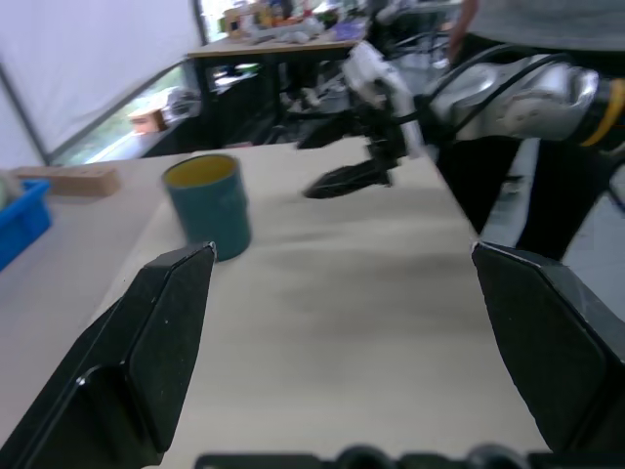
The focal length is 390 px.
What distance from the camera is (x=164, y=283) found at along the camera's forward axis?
0.239ft

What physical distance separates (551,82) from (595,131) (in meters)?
0.057

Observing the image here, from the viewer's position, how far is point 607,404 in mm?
62

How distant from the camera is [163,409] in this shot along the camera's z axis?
6.9 cm

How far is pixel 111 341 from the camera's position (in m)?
0.062

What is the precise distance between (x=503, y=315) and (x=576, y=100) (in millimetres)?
309

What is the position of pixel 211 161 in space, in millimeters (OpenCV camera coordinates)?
(-107, -79, 408)

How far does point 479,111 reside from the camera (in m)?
0.331

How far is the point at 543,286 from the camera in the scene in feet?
0.245

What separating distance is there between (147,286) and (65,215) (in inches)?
23.89

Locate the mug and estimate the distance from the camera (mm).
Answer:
(208, 205), 373 mm

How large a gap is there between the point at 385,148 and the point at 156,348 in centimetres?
31.8

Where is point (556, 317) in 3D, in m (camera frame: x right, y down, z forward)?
(0.045, 0.015, 0.071)

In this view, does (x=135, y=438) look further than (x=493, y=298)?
No

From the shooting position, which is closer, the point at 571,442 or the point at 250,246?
the point at 571,442

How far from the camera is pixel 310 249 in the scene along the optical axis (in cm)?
42.2

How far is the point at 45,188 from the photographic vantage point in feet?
1.687

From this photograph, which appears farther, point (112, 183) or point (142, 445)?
point (112, 183)
